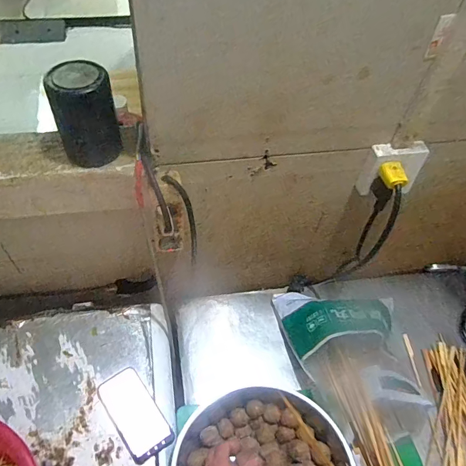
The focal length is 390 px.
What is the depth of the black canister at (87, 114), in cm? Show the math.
Endpoints: (69, 60), (103, 166)
True size ≈ 16.0 cm
Size in pixels = √((103 − 69)² + (166 − 60)²) = 111 px
Distance = focal length × true size / size in pixels = 390 × 16.0 / 111 = 56.2 cm
